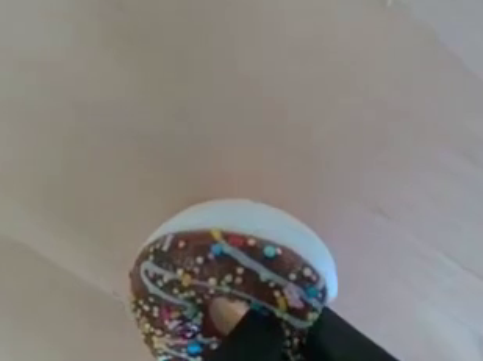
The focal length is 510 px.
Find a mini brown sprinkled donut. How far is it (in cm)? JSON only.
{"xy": [235, 252], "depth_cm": 10.1}
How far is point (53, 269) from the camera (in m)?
0.12
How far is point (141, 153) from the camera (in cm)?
11.4
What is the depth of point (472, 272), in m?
0.13
